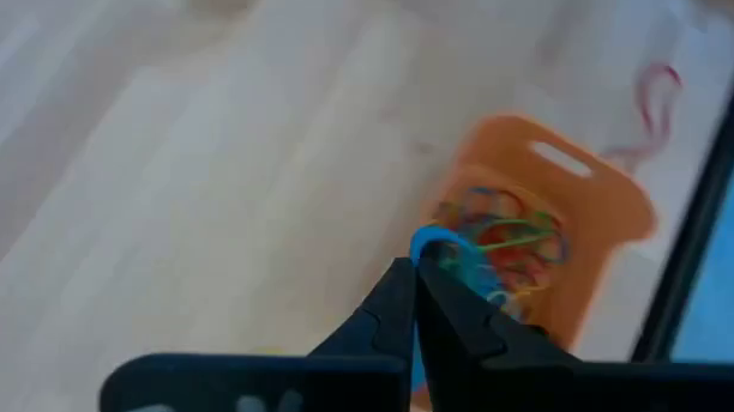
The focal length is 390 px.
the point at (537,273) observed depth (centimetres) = 30
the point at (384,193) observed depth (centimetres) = 32
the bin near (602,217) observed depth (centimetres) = 29
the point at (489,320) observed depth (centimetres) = 7
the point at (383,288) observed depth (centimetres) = 8
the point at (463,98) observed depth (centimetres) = 34
